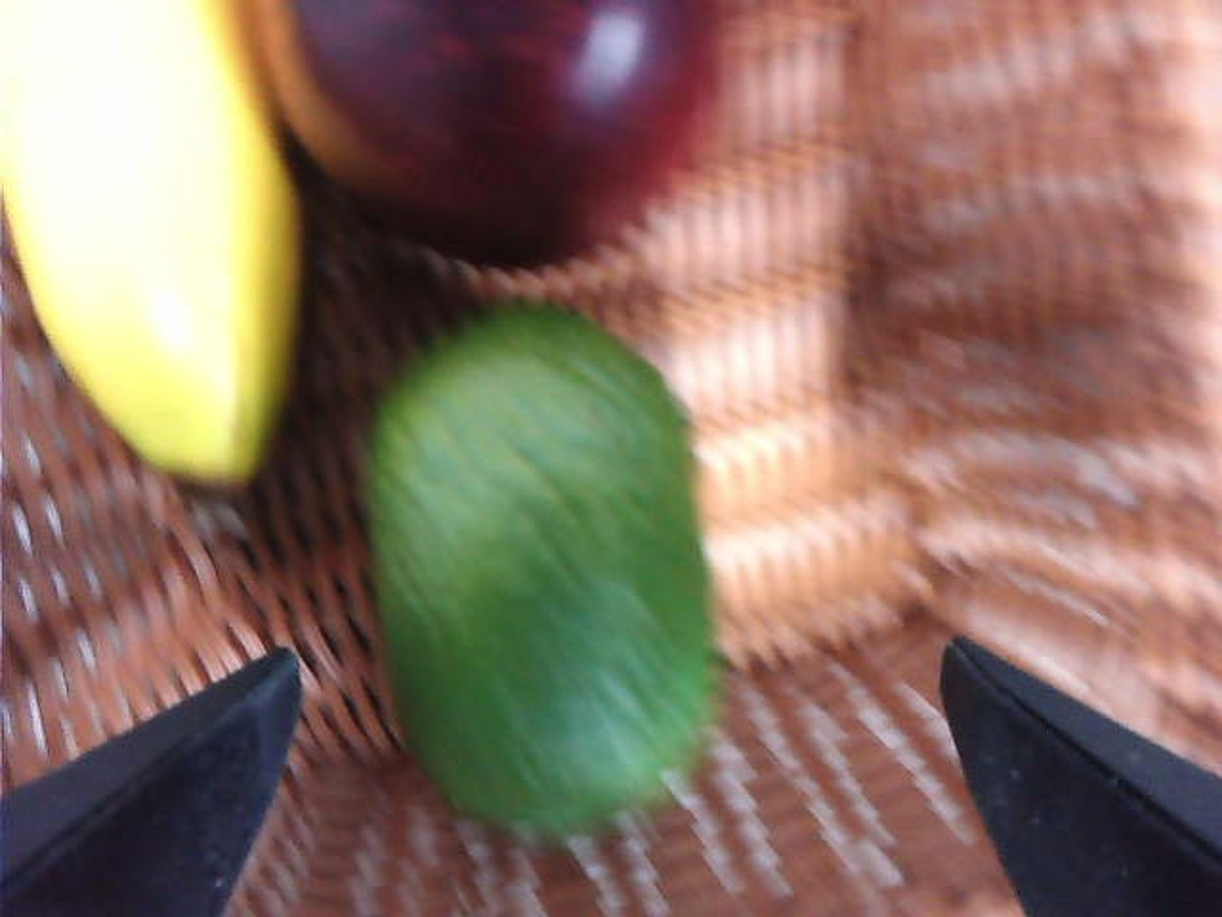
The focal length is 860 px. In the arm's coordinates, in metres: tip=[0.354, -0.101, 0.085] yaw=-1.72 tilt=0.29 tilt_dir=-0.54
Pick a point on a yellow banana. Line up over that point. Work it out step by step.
Yellow banana: at (155, 251)
Spot straight below the gripper: (632, 668)
Gap right in the image ~ -0.064 m
Gap up in the image ~ 0.059 m
Image right, in the arm's axes = (cos(yaw), sin(yaw)) = (cos(-1.72), sin(-1.72)) = (-0.149, -0.989)
Image up, in the arm's axes = (-sin(yaw), cos(yaw)) = (0.989, -0.149)
Move = gap right * image right + gap up * image up = -0.064 * (-0.149, -0.989) + 0.059 * (0.989, -0.149) = (0.068, 0.055) m
Goal = tip + move = (0.354, -0.101) + (0.068, 0.055) = (0.422, -0.046) m
Length of the move = sqrt(0.068**2 + 0.055**2) = 0.087 m
Already lined up (within 0.02 m)? 0.087 >= 0.02, so no
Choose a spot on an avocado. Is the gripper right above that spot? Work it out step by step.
Avocado: at (539, 575)
Spot straight below the gripper: (632, 668)
Gap right in the image ~ -0.013 m
Gap up in the image ~ 0.014 m
Image right, in the arm's axes = (cos(yaw), sin(yaw)) = (cos(-1.72), sin(-1.72)) = (-0.149, -0.989)
Image up, in the arm's axes = (-sin(yaw), cos(yaw)) = (0.989, -0.149)
Move = gap right * image right + gap up * image up = -0.013 * (-0.149, -0.989) + 0.014 * (0.989, -0.149) = (0.016, 0.011) m
Goal = tip + move = (0.354, -0.101) + (0.016, 0.011) = (0.370, -0.090) m
Length of the move = sqrt(0.016**2 + 0.011**2) = 0.019 m
Lined up (within 0.02 m)? 0.019 < 0.02, so yes
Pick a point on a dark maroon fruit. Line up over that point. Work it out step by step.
Dark maroon fruit: at (499, 98)
Spot straight below the gripper: (632, 668)
Gap right in the image ~ -0.016 m
Gap up in the image ~ 0.074 m
Image right, in the arm's axes = (cos(yaw), sin(yaw)) = (cos(-1.72), sin(-1.72)) = (-0.149, -0.989)
Image up, in the arm's axes = (-sin(yaw), cos(yaw)) = (0.989, -0.149)
Move = gap right * image right + gap up * image up = -0.016 * (-0.149, -0.989) + 0.074 * (0.989, -0.149) = (0.076, 0.005) m
Goal = tip + move = (0.354, -0.101) + (0.076, 0.005) = (0.430, -0.096) m
Length of the move = sqrt(0.076**2 + 0.005**2) = 0.076 m
Already lined up (within 0.02 m)? 0.076 >= 0.02, so no
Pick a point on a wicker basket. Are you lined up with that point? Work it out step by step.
Wicker basket: at (860, 383)
Spot straight below the gripper: (632, 668)
Gap right in the image ~ 0.056 m
Gap up in the image ~ 0.040 m
Image right, in the arm's axes = (cos(yaw), sin(yaw)) = (cos(-1.72), sin(-1.72)) = (-0.149, -0.989)
Image up, in the arm's axes = (-sin(yaw), cos(yaw)) = (0.989, -0.149)
Move = gap right * image right + gap up * image up = 0.056 * (-0.149, -0.989) + 0.040 * (0.989, -0.149) = (0.031, -0.061) m
Goal = tip + move = (0.354, -0.101) + (0.031, -0.061) = (0.385, -0.162) m
Length of the move = sqrt(0.031**2 + (-0.061)**2) = 0.068 m
Lined up (within 0.02 m)? 0.068 >= 0.02, so no
